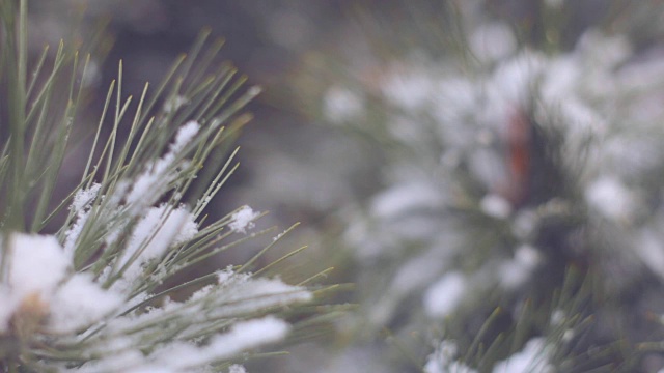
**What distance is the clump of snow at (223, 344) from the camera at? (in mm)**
Roughly 295 millimetres.

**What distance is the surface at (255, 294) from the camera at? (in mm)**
Roughly 312 millimetres.

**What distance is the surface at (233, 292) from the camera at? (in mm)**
Roughly 311 millimetres.

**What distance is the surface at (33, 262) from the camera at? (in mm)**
Roughly 283 millimetres.

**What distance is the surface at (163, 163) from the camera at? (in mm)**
Roughly 324 millimetres.

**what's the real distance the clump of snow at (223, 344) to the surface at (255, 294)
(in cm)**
Straight line: 2.2 centimetres.

